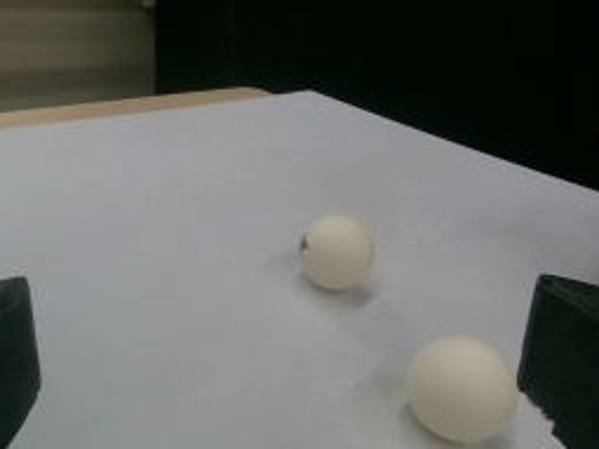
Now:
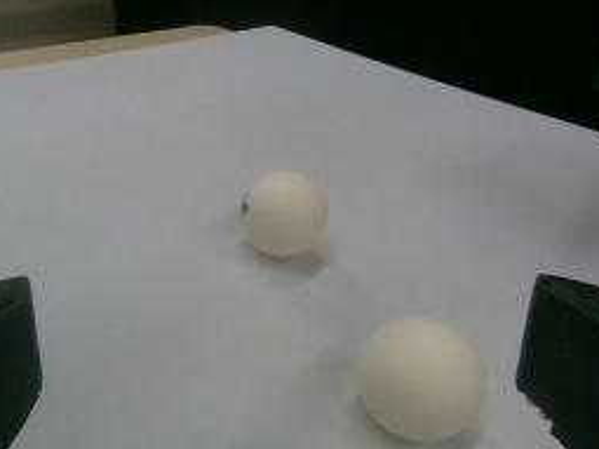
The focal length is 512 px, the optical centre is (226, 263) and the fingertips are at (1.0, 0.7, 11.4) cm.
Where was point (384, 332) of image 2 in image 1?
[429, 348]
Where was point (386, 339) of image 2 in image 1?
[432, 354]
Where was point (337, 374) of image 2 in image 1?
[385, 388]
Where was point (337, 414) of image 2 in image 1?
[384, 421]
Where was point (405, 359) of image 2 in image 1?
[450, 368]
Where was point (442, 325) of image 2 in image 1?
[480, 344]
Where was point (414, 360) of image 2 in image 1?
[457, 370]
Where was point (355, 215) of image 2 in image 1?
[396, 258]
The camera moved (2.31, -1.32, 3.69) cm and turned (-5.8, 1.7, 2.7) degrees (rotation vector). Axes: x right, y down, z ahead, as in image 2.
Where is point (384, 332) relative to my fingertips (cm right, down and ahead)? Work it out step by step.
In image 1: (429, 348)
Lens distortion: small
Corrected for the turn = (429, 348) rotated by (5.8, -1.7, -2.7) degrees = (412, 286)
Parallax in y = 286 − 332 = -46 px
Pixels from centre = 286 − 263 = 23 px
Depth = (focal length × move down − pixels from centre × move ahead) / parallax = (512 × (-1.32) − 23 × 3.69) / (-46) = (-675.84 − 84.87) / (-46) = -760.71 / (-46) = 16.5 cm
Right of the camera = (x − centre x) × depth / focal length = (384 − 226) × 16.5 / 512 = 5.1 cm
Down from the camera = (y − centre y) × depth / focal length = (332 − 263) × 16.5 / 512 = 2.2 cm
Offset = (right, down, depth) − fingertips = (5.1, 2.2, 16.5) − (1.0, 0.7, 11.4) = (4.1, 1.5, 5.1) cm
Would the fingertips close on that exact spot? no
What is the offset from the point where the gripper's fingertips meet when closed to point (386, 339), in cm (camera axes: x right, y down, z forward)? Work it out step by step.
In image 1: (432, 354)
Lens distortion: small
Corrected for the turn = (432, 354) rotated by (5.8, -1.7, -2.7) degrees = (415, 291)
Parallax in y = 291 − 339 = -48 px
Pixels from centre = 291 − 263 = 28 px
Depth = (focal length × move down − pixels from centre × move ahead) / parallax = (512 × (-1.32) − 28 × 3.69) / (-48) = (-675.84 − 103.32) / (-48) = -779.16 / (-48) = 16.2 cm
Right of the camera = (x − centre x) × depth / focal length = (386 − 226) × 16.2 / 512 = 5.1 cm
Down from the camera = (y − centre y) × depth / focal length = (339 − 263) × 16.2 / 512 = 2.4 cm
Offset = (right, down, depth) − fingertips = (5.1, 2.4, 16.2) − (1.0, 0.7, 11.4) = (4.1, 1.7, 4.8) cm
Would the fingertips close on that exact spot? no
